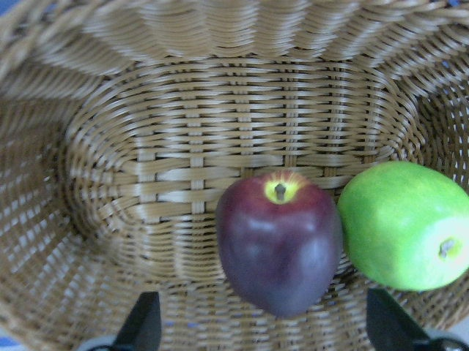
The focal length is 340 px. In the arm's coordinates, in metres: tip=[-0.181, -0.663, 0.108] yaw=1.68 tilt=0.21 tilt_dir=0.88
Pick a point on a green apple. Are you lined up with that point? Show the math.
Green apple: pixel (407, 222)
Going straight down, the gripper lands at: (250, 268)
Error right in the picture ≈ 0.093 m
Error up in the picture ≈ 0.019 m
Picture right, in the arm's axes = (cos(yaw), sin(yaw)) = (cos(1.68), sin(1.68)) = (-0.109, 0.994)
Picture up, in the arm's axes = (-sin(yaw), cos(yaw)) = (-0.994, -0.109)
Move = error right · picture right + error up · picture up = 0.093 · (-0.109, 0.994) + 0.019 · (-0.994, -0.109) = (-0.029, 0.090) m
Goal = tip + move = (-0.181, -0.663) + (-0.029, 0.090) = (-0.210, -0.573) m
Length of the move = √((-0.029)² + 0.090²) = 0.095 m
Lined up (within 0.02 m)? 0.095 ≥ 0.02, so no
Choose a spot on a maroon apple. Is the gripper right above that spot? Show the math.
Maroon apple: pixel (278, 245)
Going straight down, the gripper lands at: (250, 268)
Error right in the picture ≈ 0.015 m
Error up in the picture ≈ 0.014 m
Picture right, in the arm's axes = (cos(yaw), sin(yaw)) = (cos(1.68), sin(1.68)) = (-0.109, 0.994)
Picture up, in the arm's axes = (-sin(yaw), cos(yaw)) = (-0.994, -0.109)
Move = error right · picture right + error up · picture up = 0.015 · (-0.109, 0.994) + 0.014 · (-0.994, -0.109) = (-0.016, 0.013) m
Goal = tip + move = (-0.181, -0.663) + (-0.016, 0.013) = (-0.197, -0.650) m
Length of the move = √((-0.016)² + 0.013²) = 0.021 m
Lined up (within 0.02 m)? 0.021 ≥ 0.02, so no
